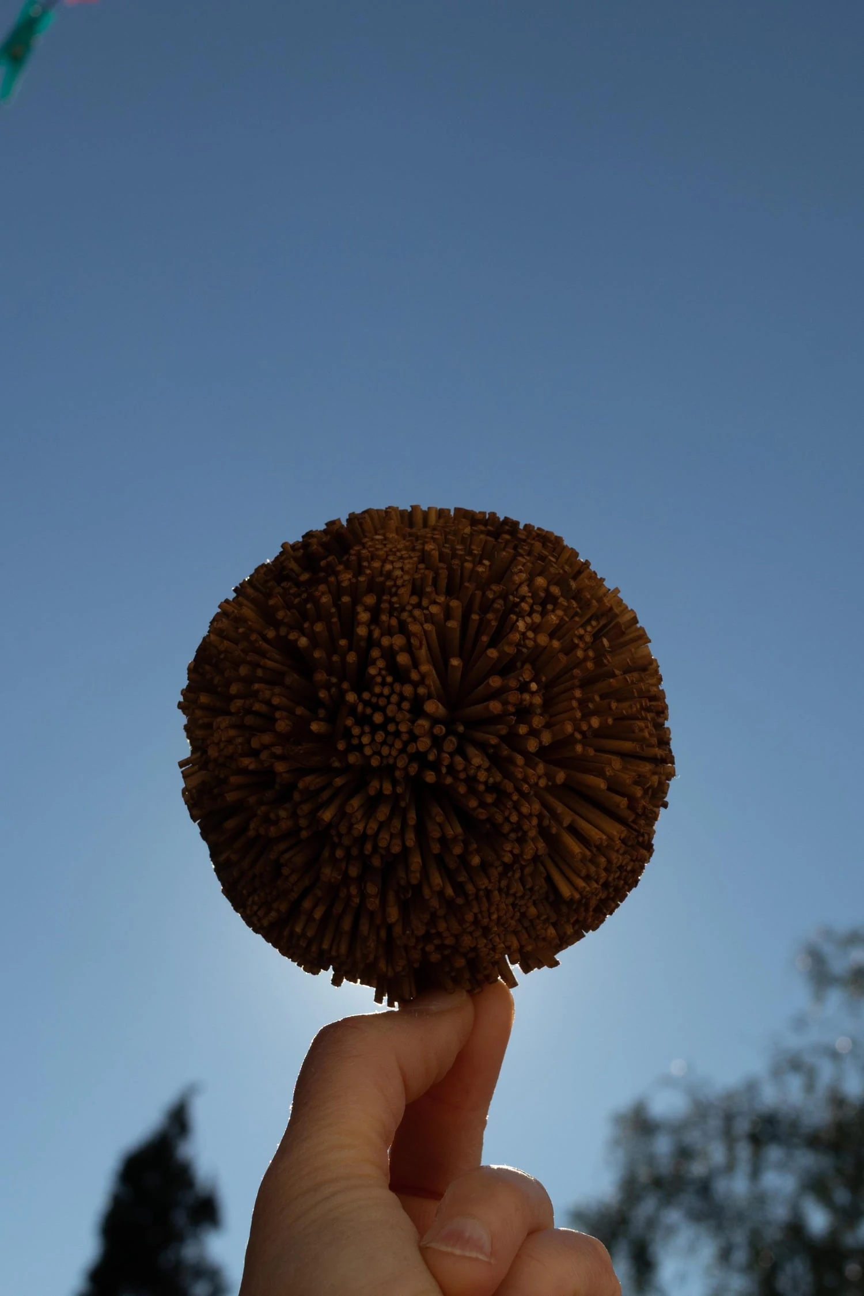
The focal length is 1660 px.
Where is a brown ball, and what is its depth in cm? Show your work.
Position in the image: (424, 750)
Edges: (190, 747), (669, 750)
Apparent size = sqrt((669 - 190)^2 + (750 - 747)^2) = 479 px
True size: about 10.0 cm
Depth = focal length * true size / apparent size = 1660 * 10.0 / 479 = 34.7 cm
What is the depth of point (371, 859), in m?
0.340
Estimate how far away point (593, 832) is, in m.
0.347
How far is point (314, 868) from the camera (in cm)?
34.6
